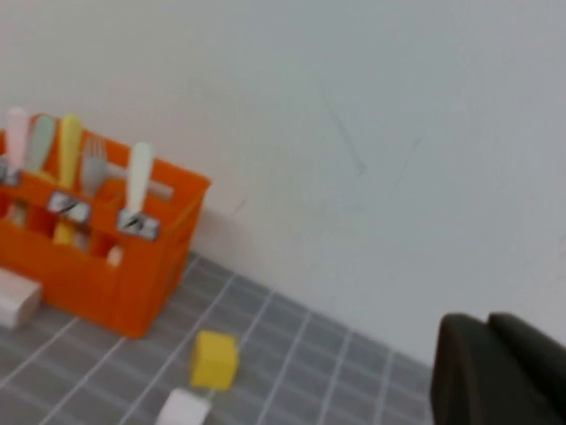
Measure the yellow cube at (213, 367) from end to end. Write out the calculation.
True size ≈ 4.6 cm
Opposite edges: (210, 387), (219, 333)
Size in pixels = √((219 − 210)² + (387 − 333)²) = 55 px
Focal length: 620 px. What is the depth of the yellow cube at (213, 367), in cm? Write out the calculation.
Distance = focal length × true size ÷ size in pixels = 620 × 4.6 ÷ 55 = 51.9 cm
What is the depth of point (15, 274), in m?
0.566
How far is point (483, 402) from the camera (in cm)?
8.5
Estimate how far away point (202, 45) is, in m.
0.663
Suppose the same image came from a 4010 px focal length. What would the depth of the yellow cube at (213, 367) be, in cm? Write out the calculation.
Distance = focal length × true size ÷ size in pixels = 4010 × 4.6 ÷ 55 = 335.4 cm
